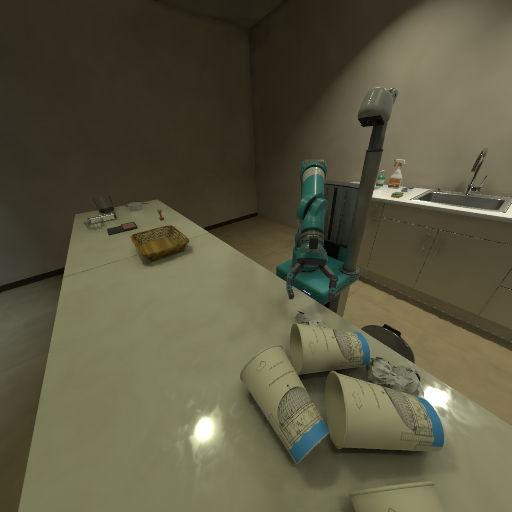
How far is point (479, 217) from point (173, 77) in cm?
359.6

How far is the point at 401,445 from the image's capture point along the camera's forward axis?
251 millimetres

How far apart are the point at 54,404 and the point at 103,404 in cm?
9.2

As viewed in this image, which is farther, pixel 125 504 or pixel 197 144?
pixel 197 144

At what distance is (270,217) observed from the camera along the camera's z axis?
4.028 m

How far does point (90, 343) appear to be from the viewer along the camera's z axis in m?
0.463

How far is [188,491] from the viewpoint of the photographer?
0.256 m

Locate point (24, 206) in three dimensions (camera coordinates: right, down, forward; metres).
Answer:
(-2.637, -0.564, 2.234)

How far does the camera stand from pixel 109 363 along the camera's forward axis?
0.417 metres

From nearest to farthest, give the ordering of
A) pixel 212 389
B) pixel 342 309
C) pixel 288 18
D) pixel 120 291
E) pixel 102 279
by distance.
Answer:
pixel 212 389, pixel 120 291, pixel 102 279, pixel 342 309, pixel 288 18

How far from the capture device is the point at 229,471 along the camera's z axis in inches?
10.60

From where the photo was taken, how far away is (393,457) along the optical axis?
27.3 centimetres

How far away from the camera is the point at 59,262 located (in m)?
2.600

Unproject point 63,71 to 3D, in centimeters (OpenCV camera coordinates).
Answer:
(-201.8, -193.5, 205.7)

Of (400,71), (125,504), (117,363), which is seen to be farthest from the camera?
(400,71)

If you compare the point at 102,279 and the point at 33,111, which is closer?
the point at 102,279

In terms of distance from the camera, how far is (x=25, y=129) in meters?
2.045

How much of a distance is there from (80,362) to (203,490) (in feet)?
1.181

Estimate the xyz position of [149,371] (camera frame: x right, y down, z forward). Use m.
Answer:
(-0.216, 0.234, 0.397)

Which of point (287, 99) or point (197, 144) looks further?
point (197, 144)

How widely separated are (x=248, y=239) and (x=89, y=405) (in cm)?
300.2

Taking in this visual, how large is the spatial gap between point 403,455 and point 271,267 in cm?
224.9

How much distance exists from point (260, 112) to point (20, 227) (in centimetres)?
363.7
